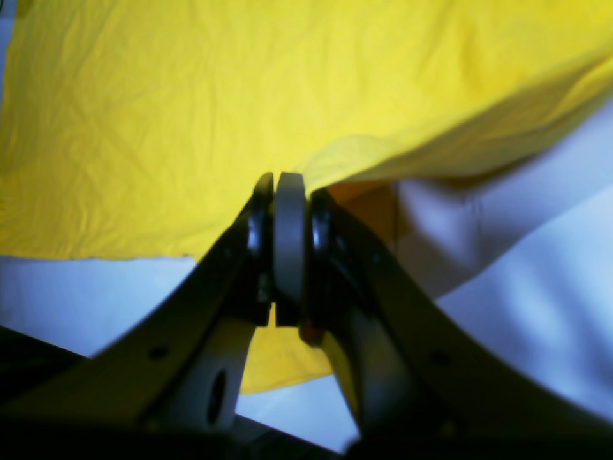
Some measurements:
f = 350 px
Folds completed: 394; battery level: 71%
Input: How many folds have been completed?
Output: 394 folds have been completed.
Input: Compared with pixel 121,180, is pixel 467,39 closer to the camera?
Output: yes
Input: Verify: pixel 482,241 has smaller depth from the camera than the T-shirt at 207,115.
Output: yes
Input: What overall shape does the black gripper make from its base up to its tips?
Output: It tapers to a narrow point, roughly like a triangle.
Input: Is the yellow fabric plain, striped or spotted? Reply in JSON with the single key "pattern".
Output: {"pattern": "plain"}
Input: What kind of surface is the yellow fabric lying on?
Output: A pale, whitish surface
